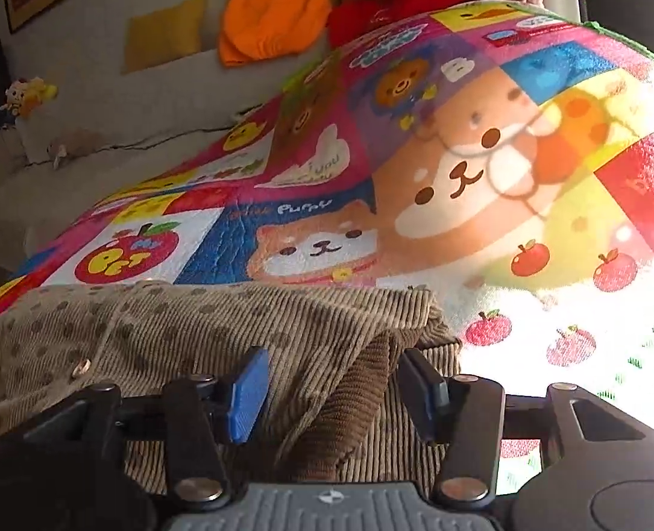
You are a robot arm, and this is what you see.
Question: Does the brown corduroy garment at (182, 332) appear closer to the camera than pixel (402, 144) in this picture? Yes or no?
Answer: Yes

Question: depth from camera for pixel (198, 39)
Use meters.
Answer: 1.469 meters or so.

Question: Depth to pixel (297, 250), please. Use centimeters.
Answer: Depth: 42.3 centimeters.

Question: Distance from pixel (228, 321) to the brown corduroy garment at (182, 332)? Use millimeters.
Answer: roughly 27 millimeters

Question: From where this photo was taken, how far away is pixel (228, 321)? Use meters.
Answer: The camera is 0.227 meters from pixel (228, 321).

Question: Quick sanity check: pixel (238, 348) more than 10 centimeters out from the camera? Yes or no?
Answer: Yes

